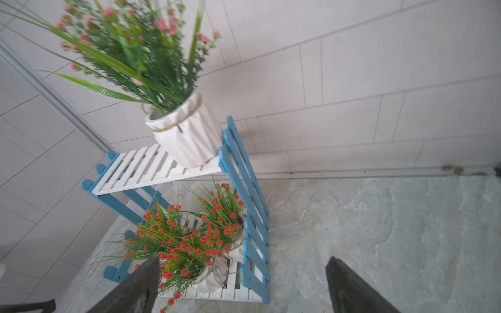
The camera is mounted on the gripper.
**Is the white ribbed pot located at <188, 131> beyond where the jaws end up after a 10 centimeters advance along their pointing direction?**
yes

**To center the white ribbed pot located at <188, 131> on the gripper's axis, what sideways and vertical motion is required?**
2.9 inches to the left, 0.9 inches up

